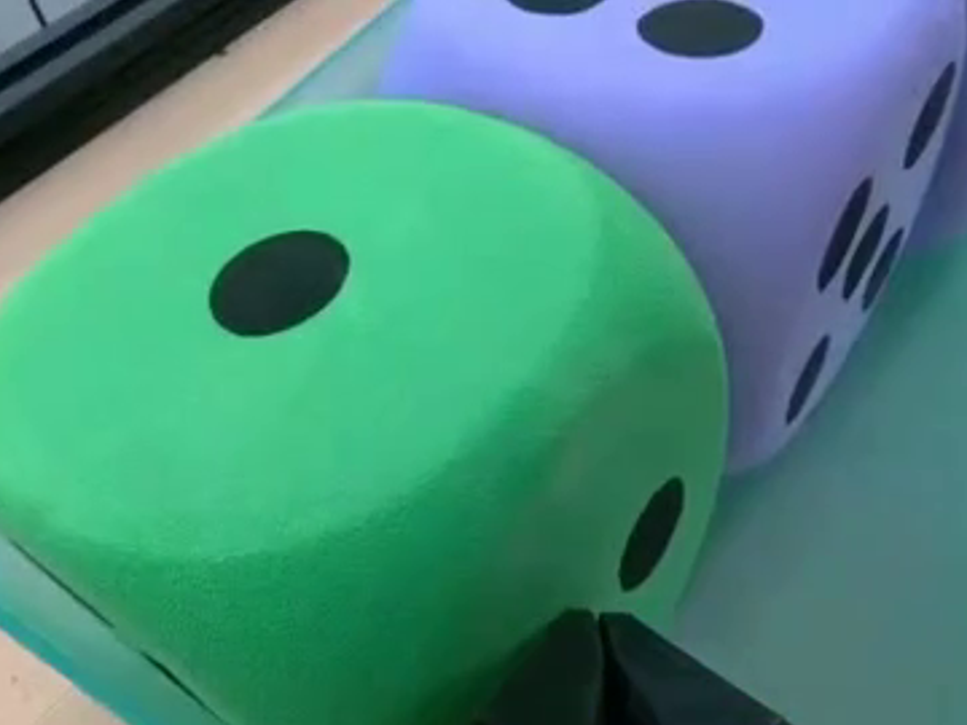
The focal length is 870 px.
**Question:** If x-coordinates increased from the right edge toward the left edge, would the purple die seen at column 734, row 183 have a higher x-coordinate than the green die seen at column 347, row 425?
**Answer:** No

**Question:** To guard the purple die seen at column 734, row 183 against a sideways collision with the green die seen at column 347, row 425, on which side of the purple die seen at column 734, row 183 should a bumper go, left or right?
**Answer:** Left

